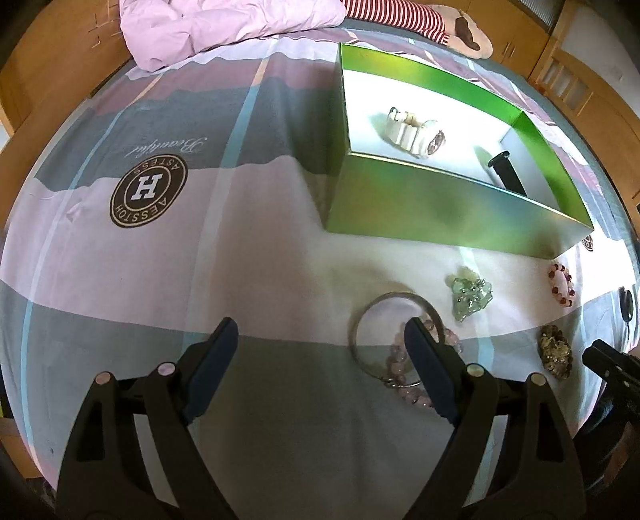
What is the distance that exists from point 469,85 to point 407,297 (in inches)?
11.01

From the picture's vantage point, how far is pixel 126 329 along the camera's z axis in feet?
0.400

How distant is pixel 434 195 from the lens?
0.127 meters

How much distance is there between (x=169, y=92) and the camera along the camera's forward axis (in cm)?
24.5

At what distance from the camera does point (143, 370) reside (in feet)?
0.371

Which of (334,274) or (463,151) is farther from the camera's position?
(463,151)

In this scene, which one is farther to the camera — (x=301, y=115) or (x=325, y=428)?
(x=301, y=115)

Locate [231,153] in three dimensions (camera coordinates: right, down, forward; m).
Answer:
(-0.079, -0.090, 0.197)

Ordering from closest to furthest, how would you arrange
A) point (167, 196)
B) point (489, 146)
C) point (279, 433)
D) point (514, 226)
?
point (279, 433), point (514, 226), point (167, 196), point (489, 146)

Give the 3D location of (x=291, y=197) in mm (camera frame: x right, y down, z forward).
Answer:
(-21, -42, 180)

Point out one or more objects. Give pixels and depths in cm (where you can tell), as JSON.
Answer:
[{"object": "green box", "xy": [432, 208], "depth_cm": 13.8}, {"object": "metal bangle", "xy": [394, 332]}, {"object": "black watch", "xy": [506, 174], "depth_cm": 21.4}, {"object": "bed sheet", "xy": [248, 248], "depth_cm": 15.9}, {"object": "white watch", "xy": [416, 130], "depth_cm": 19.3}]

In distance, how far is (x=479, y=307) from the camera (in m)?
0.156

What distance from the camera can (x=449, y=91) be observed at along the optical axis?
0.228 meters

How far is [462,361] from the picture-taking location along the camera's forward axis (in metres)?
0.075

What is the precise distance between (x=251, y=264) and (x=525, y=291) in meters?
0.241

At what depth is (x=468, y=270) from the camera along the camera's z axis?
17.3 cm

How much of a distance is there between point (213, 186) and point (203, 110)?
129mm

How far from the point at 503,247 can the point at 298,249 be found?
0.179 m
